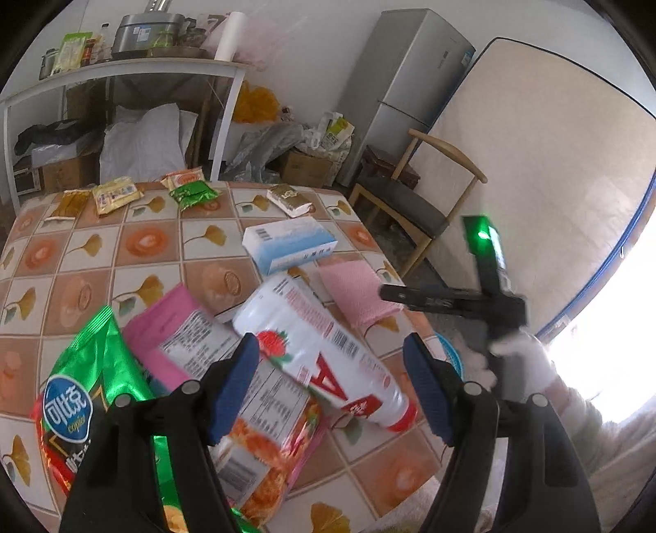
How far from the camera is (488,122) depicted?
1088 millimetres

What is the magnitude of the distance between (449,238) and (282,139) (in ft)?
3.616

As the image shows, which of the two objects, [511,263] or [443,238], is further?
[443,238]

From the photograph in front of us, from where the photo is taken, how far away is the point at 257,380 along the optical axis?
17.0 cm

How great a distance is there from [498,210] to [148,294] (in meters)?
1.490

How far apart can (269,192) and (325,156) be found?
114.6 centimetres

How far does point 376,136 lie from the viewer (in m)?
1.539

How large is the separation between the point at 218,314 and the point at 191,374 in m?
0.113

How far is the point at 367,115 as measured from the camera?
58.24 inches

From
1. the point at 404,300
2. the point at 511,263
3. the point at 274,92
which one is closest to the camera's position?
the point at 404,300

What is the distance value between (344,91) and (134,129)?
1.626 m

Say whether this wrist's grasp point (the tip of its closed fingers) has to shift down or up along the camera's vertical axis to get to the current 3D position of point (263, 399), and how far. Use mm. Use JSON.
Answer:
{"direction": "down", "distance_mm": 53}

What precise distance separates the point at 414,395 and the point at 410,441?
0.200 ft

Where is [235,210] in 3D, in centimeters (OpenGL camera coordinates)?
(-15.9, 11.3, -40.4)

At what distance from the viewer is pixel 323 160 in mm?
1411

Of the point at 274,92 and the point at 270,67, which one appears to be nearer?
the point at 270,67

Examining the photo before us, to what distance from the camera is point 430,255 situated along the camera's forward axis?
4.902 feet

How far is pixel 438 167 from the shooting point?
1.430 metres

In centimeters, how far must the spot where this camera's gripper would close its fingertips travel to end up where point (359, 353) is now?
8.1

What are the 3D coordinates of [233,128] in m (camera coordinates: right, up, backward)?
(-0.568, 0.892, -1.250)

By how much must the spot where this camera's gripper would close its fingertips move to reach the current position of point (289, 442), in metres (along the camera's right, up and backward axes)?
(-0.028, -0.084, -0.021)

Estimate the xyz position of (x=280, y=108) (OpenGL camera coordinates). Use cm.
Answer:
(-37.2, 130.9, -162.5)

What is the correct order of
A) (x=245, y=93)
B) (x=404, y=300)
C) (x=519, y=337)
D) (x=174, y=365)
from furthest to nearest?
(x=245, y=93) → (x=404, y=300) → (x=519, y=337) → (x=174, y=365)

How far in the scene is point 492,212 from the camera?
115.1 cm

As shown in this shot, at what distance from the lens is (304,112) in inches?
68.96

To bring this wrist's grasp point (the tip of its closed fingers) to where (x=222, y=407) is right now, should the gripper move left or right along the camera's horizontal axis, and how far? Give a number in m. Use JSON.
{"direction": "left", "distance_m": 0.035}

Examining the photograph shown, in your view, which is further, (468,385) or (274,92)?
(274,92)
